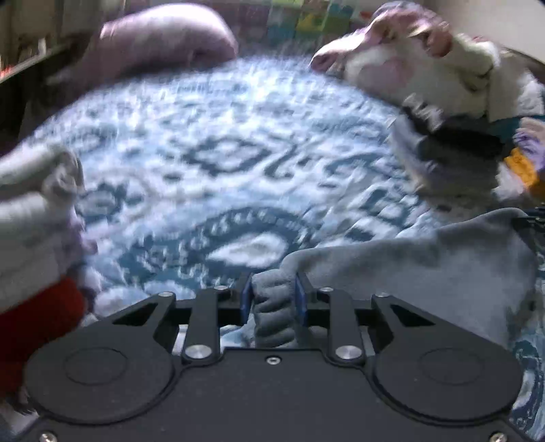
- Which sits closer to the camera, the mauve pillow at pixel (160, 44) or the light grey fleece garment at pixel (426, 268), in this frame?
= light grey fleece garment
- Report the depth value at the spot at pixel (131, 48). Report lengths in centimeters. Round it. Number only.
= 65
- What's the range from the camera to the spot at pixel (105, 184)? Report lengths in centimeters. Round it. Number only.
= 30
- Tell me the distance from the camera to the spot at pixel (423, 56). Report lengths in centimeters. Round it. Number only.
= 57
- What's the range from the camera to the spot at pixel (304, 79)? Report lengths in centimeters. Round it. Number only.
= 80
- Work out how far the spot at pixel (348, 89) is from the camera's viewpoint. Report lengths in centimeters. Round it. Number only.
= 78
